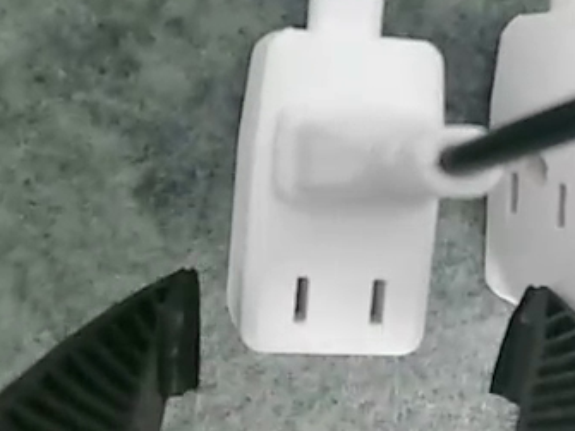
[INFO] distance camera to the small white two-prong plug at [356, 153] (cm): 11.7
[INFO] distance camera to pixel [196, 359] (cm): 11.8
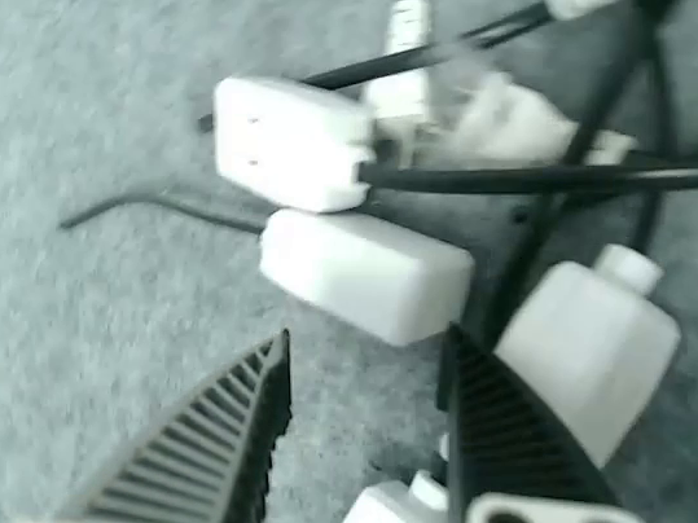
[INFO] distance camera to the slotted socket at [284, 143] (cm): 15.5
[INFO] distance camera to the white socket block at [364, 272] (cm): 13.7
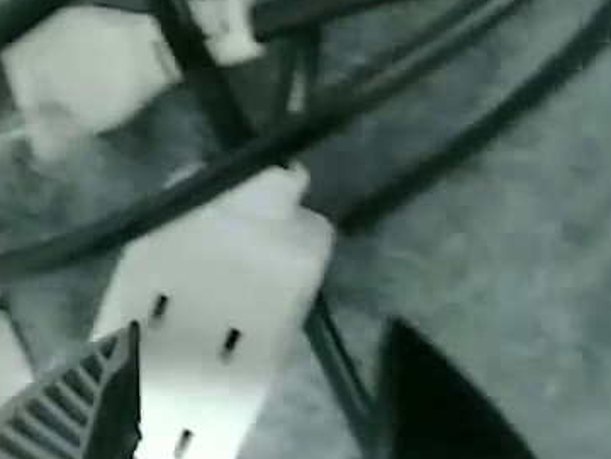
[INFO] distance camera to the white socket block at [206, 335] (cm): 12.4
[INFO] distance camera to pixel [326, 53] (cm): 11.8
